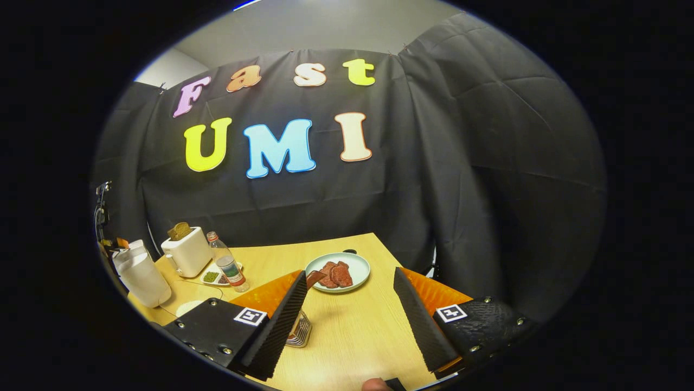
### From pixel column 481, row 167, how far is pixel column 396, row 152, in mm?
455 mm

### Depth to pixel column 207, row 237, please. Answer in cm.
35.1 cm

